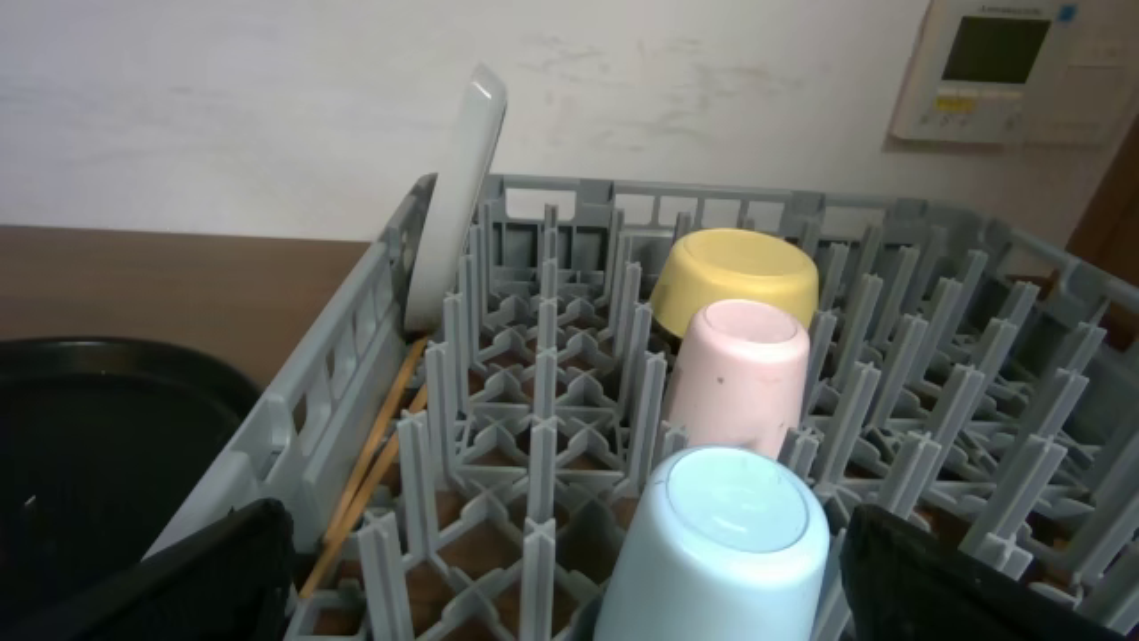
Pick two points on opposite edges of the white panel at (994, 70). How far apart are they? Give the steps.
Physical size ≈ 14.1 cm
Opposite edges: (910, 68), (1059, 73)
Apparent size = sqrt((1059 - 910)^2 + (73 - 68)^2) = 149 px
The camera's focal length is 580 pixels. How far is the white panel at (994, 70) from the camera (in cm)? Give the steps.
Depth = focal length * physical size / apparent size = 580 * 14.1 / 149 = 54.9 cm
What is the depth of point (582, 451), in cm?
33.5
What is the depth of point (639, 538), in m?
0.186
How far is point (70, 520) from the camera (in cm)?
28.6
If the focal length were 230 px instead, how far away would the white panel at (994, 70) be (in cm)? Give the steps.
Depth = focal length * physical size / apparent size = 230 * 14.1 / 149 = 21.8 cm
